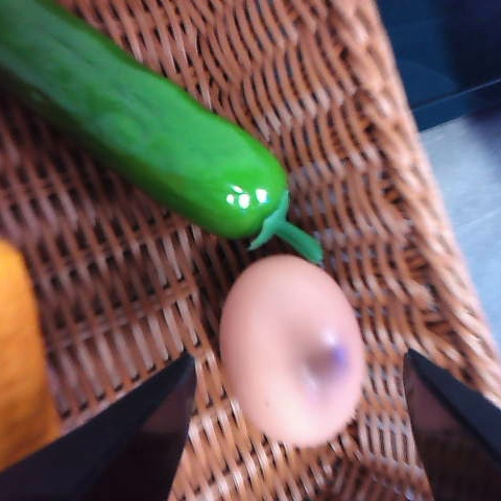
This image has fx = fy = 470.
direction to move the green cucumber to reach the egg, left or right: right
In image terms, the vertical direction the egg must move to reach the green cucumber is up.
